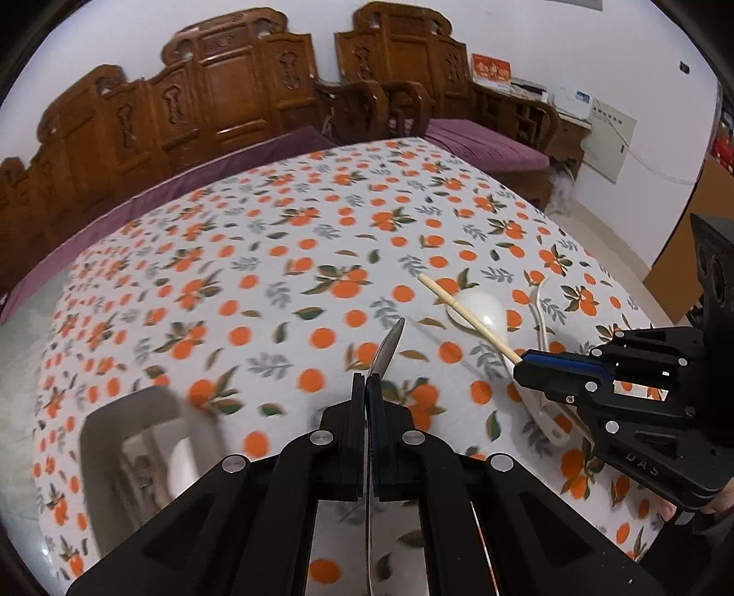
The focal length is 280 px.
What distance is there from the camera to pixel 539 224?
350 millimetres

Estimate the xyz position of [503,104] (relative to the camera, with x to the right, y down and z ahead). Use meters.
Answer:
(0.632, -0.957, 0.920)

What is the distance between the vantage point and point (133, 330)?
0.794 ft

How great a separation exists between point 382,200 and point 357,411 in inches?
13.50

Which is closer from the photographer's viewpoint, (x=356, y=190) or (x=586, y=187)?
(x=356, y=190)

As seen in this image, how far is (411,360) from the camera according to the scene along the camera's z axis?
223 millimetres

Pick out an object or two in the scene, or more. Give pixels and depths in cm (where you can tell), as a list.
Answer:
- cloth (257, 284): 27.7 cm
- metal spoon (388, 349)

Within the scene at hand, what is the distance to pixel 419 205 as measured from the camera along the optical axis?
0.367 meters

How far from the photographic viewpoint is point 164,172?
0.800 metres

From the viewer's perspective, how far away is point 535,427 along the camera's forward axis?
0.180 metres

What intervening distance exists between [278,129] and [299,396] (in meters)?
1.102

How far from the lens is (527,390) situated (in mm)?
199

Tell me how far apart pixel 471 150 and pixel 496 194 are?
48.4 cm

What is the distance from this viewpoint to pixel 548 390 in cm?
12.0

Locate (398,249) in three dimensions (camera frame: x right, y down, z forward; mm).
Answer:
(35, -70, 307)

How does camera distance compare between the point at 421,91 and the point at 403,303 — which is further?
the point at 421,91

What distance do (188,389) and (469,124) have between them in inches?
55.34
